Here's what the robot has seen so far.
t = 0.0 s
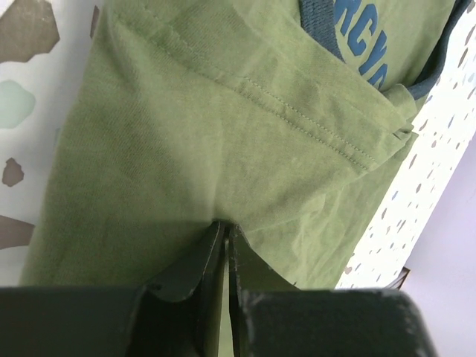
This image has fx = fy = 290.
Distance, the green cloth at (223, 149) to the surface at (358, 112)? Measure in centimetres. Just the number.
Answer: 7.3
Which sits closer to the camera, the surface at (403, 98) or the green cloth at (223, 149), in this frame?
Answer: green cloth at (223, 149)
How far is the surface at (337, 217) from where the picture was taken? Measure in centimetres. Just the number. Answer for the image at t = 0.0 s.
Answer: 22.0
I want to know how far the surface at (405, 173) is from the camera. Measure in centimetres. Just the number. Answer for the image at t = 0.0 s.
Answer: 34.7
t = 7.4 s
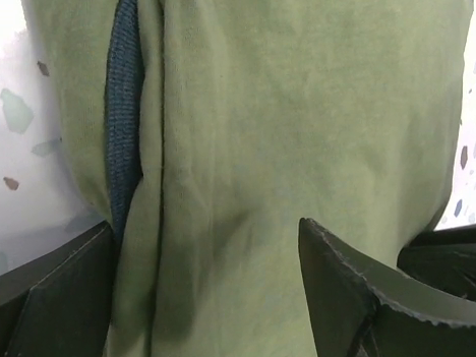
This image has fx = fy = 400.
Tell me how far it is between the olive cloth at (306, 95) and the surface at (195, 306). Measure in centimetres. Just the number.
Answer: 9.6
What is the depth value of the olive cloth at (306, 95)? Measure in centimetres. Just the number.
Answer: 16.8
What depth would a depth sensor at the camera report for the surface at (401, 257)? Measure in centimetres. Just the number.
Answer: 25.8
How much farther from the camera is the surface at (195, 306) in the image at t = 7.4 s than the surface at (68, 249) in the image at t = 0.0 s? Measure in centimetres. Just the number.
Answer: 4.9
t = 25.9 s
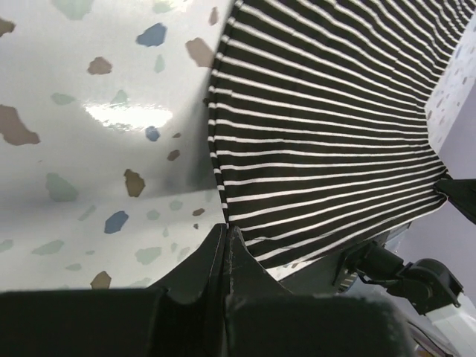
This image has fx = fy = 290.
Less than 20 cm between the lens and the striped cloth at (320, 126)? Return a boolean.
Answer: false
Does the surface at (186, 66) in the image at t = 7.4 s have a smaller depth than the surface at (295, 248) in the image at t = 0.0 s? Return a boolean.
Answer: true
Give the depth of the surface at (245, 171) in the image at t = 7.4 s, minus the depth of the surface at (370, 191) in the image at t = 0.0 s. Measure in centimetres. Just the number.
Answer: -7.3
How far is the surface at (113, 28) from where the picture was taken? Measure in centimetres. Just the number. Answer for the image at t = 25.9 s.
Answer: 12.5
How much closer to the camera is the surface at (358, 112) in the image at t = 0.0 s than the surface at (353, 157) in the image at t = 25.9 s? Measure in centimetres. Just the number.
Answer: 16.1
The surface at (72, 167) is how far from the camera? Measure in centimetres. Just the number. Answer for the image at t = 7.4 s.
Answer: 12.4
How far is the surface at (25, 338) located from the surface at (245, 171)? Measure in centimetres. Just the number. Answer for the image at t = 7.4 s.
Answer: 9.8
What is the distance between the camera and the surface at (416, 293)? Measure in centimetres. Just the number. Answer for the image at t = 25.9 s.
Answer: 45.5
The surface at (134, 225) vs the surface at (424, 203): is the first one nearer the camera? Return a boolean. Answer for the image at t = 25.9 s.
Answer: true
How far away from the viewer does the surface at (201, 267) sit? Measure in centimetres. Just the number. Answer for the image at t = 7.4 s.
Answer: 14.5
